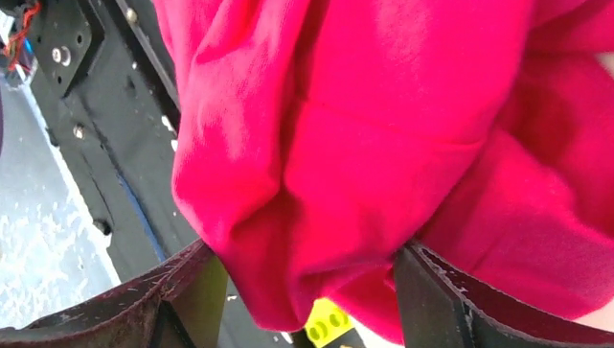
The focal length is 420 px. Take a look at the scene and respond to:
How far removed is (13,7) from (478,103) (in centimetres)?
34.6

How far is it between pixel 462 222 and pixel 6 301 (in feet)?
1.56

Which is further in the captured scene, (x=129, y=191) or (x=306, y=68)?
(x=129, y=191)

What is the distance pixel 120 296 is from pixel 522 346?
76mm

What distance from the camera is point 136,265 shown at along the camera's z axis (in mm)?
285

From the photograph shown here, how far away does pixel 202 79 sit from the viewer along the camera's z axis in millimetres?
117

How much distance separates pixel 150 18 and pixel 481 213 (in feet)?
0.75

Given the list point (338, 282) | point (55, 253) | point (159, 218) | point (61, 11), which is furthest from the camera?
point (55, 253)

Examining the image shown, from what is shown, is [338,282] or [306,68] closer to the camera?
[306,68]

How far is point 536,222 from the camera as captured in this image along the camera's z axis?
0.414ft

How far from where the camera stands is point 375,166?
112mm

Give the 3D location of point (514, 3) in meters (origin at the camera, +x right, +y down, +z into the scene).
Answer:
(0.048, -0.040, 0.095)

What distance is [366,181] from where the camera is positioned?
0.11m

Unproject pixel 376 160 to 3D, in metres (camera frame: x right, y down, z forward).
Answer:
(0.019, -0.004, 0.112)

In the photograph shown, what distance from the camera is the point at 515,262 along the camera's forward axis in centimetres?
13.4

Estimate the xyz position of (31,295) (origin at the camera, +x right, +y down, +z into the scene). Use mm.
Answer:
(-257, 114, 387)

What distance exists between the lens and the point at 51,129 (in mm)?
328

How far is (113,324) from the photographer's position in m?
0.07

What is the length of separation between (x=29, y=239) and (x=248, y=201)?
0.36 m

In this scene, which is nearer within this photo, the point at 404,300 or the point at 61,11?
the point at 404,300

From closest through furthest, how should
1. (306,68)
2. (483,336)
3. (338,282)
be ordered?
(483,336) < (306,68) < (338,282)

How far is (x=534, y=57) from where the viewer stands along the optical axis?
13.3cm

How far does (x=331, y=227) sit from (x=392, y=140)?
0.098ft
